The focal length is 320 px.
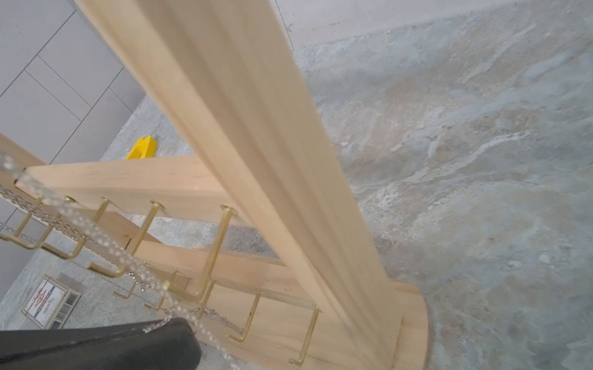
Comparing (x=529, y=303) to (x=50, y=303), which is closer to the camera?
(x=529, y=303)

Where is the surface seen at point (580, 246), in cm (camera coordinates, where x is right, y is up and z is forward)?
(18.0, -3.9, 22.3)

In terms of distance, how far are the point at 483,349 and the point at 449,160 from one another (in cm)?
15.0

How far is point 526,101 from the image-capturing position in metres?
0.303

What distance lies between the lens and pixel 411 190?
0.294 meters

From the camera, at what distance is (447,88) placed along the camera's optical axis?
0.348 m

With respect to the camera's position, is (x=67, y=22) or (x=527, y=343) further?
(x=67, y=22)

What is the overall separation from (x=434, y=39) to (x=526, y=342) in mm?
308

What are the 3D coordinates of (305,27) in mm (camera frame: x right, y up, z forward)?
(9, 214, 518)

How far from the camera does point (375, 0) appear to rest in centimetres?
45.1

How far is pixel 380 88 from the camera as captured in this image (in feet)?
1.273

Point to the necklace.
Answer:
[91, 229]

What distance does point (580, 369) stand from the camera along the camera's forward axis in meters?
0.184

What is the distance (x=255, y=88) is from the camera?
0.231ft

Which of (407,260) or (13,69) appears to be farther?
(13,69)

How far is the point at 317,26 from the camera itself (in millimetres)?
507

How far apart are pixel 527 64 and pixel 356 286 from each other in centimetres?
29.5

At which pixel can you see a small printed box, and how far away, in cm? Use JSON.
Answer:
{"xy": [52, 302], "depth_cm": 38.5}

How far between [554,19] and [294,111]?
0.370 metres
